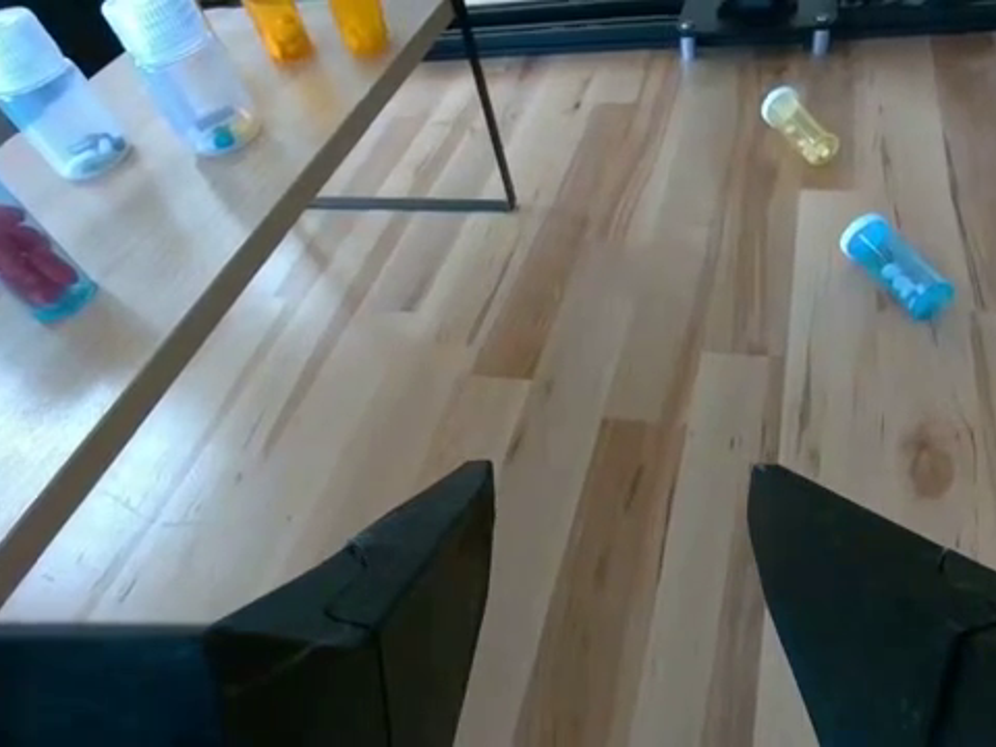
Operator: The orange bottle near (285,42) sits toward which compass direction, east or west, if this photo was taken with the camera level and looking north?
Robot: west
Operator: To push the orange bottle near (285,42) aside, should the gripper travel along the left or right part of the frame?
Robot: left
